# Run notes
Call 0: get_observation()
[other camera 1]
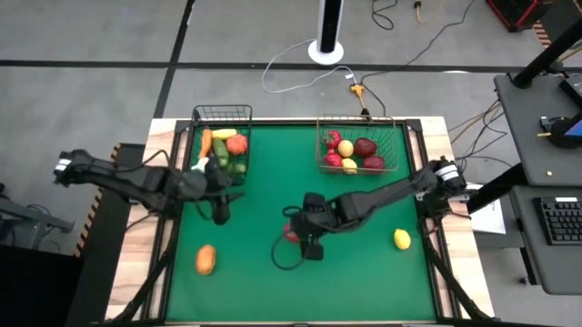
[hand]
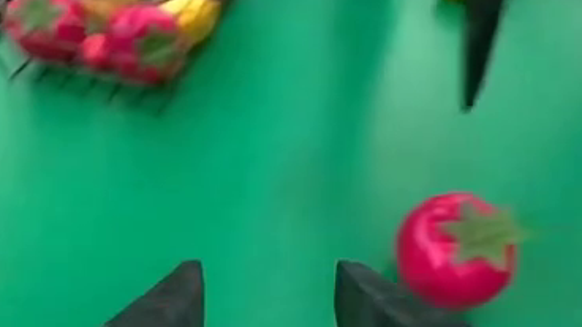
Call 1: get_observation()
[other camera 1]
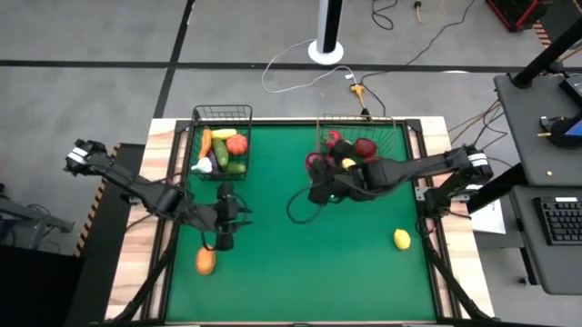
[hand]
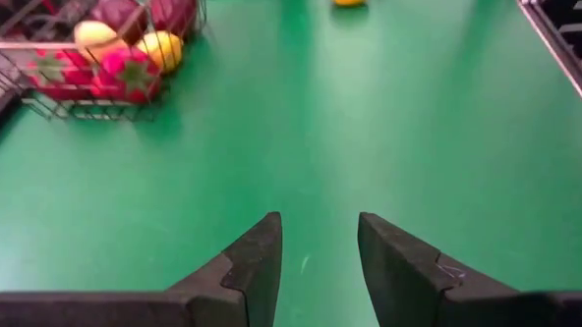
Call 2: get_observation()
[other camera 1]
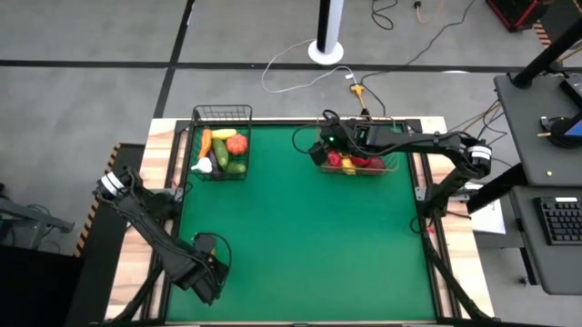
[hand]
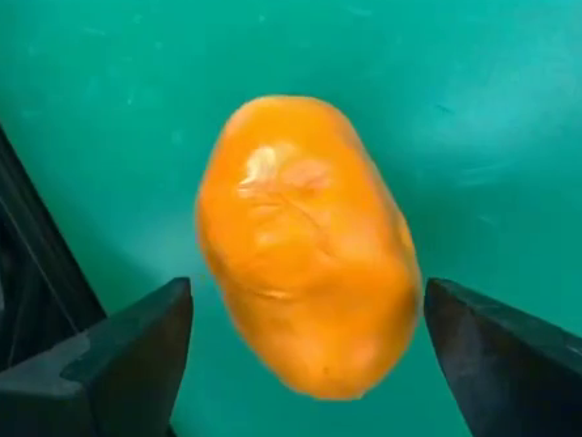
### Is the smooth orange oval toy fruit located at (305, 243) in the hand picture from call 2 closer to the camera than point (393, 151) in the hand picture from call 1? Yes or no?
Yes.

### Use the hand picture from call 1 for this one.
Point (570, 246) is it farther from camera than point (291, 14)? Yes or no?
No.

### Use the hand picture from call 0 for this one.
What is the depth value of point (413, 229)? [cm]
30.9 cm.

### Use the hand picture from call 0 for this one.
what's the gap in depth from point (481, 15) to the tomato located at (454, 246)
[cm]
5.3 cm.

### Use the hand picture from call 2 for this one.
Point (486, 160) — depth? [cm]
15.6 cm.

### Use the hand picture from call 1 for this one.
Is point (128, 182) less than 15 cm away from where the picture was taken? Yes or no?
No.

